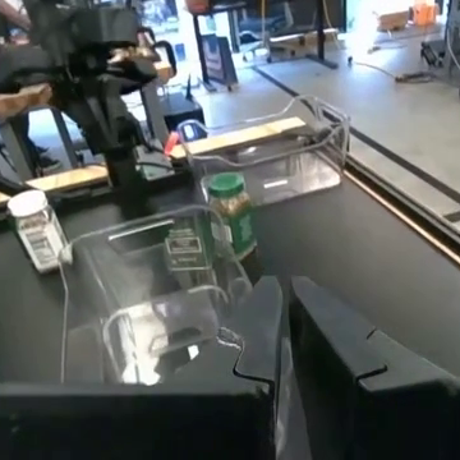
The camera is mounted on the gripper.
Q: To check whether a tray fits between them, you run a ruler from the lid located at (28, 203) toward the green-lidded spice jar located at (230, 202). Which way in the picture does it point, right or left?
A: Right
Q: After turning this image 90 degrees to the right, is the lid in the top or bottom half?
A: Top
Q: Suppose a pointer is wrongly resting on the green-lidded spice jar located at (230, 202) instead of the white-lidded jar located at (40, 230). To fix it, should it slide left or right in the picture?
A: Left
